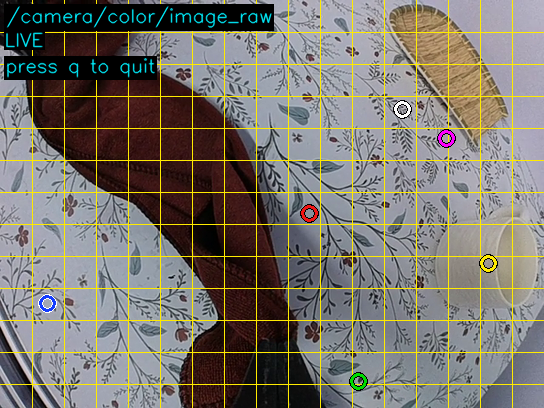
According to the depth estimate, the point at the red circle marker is 26 cm from the camera.
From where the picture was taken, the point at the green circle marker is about 24 cm away.
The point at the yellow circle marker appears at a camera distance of 21 cm.
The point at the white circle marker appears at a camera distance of 31 cm.
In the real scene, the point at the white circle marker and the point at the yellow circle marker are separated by 20 cm, point to point.
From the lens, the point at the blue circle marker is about 20 cm away.
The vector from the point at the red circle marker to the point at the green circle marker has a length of 17 cm.
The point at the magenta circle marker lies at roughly 32 cm from the camera.
